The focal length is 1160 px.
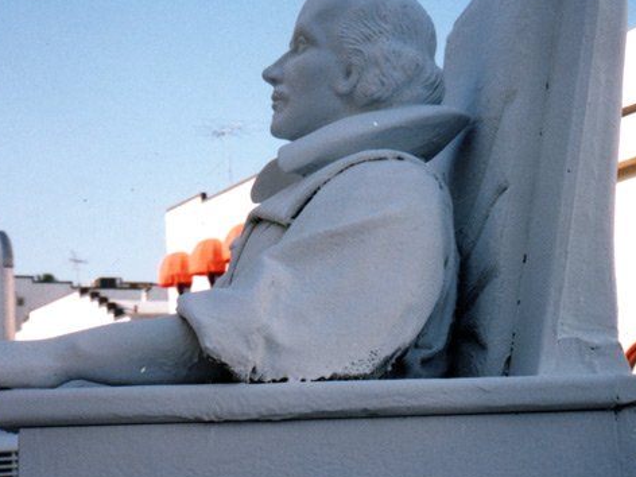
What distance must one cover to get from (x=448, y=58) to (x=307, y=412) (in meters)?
1.63

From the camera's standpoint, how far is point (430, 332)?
2.27 m

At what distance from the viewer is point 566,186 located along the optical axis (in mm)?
2145

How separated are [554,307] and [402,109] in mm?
629

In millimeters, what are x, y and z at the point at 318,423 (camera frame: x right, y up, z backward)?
(1, -299, -1875)

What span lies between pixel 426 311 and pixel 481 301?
0.29m

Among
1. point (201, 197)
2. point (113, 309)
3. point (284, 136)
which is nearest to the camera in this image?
point (284, 136)

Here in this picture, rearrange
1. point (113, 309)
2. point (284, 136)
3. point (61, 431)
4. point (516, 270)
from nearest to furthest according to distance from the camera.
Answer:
point (61, 431) → point (516, 270) → point (284, 136) → point (113, 309)

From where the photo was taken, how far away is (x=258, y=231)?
241 cm

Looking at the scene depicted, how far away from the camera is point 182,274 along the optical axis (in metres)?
22.4

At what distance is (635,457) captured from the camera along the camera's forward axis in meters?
1.93

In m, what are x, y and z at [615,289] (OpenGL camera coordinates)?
(0.55, -0.09, -2.14)

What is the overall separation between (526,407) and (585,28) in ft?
2.61

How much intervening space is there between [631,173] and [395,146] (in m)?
12.4

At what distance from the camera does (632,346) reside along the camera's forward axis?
13956 mm

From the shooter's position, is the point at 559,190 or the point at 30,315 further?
the point at 30,315

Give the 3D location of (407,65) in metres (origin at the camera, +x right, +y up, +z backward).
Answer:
(0.20, 0.39, -2.58)

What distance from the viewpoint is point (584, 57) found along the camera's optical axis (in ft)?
7.30

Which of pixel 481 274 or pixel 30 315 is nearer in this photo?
pixel 481 274

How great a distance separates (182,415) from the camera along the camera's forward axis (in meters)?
1.86

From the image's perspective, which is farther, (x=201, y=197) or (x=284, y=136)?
(x=201, y=197)

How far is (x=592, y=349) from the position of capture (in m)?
2.03

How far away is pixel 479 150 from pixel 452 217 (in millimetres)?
335
